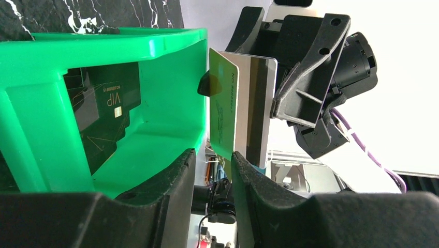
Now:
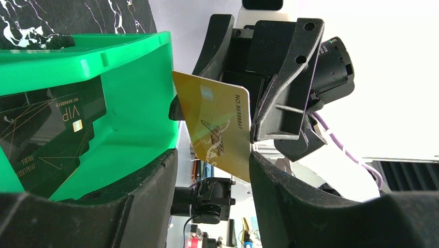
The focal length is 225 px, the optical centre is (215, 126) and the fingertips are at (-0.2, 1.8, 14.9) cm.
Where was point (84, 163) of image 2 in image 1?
[120, 148]
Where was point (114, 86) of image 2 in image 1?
[149, 79]
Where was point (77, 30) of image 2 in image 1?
[122, 24]
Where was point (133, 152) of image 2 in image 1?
[165, 142]
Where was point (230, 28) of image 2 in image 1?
[260, 20]
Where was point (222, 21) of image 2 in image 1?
[253, 13]
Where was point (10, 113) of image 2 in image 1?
[70, 92]
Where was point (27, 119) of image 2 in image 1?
[80, 100]
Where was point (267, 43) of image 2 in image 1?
[294, 36]
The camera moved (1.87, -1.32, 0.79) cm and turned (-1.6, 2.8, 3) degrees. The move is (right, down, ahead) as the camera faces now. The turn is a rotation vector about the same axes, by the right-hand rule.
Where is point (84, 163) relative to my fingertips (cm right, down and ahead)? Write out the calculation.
Same point in image 1: (120, 148)
Lens distortion: small
With the camera's turn undone = (120, 148) rotated by (1.6, -2.8, -3) degrees = (108, 147)
Disparity in x = 108 - 84 = 24 px
Pixels from centre = 108 - 215 = -107 px
Depth = (focal length * move right - pixels from centre * move ahead) / disparity = (225 * 1.87 - (-107) * 0.79) / 24 = (420.75 - (-84.53)) / 24 = 505.28 / 24 = 21.1 cm
Right of the camera: about -12.5 cm
Down from the camera: about 3.5 cm
From the fingertips = (right, down, depth) - fingertips = (-12.5, 3.5, 21.1) - (-0.2, 1.8, 14.9) = (-12.3, 1.7, 6.2) cm
Between the fingers? no
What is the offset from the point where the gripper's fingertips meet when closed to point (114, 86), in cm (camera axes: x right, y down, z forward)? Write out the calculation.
Same point in image 1: (149, 79)
Lens distortion: small
With the camera's turn undone = (149, 79) rotated by (1.6, -2.8, -3) degrees = (134, 75)
Disparity in x = 134 - 114 = 20 px
Pixels from centre = 134 - 215 = -81 px
Depth = (focal length * move right - pixels from centre * move ahead) / disparity = (225 * 1.87 - (-81) * 0.79) / 20 = (420.75 - (-63.99)) / 20 = 484.74 / 20 = 24.2 cm
Right of the camera = (x - centre x) * depth / focal length = (114 - 215) * 24.2 / 225 = -10.9 cm
Down from the camera = (y - centre y) * depth / focal length = (86 - 126) * 24.2 / 225 = -4.3 cm
From the fingertips = (right, down, depth) - fingertips = (-10.9, -4.3, 24.2) - (-0.2, 1.8, 14.9) = (-10.7, -6.1, 9.3) cm
Between the fingers? no
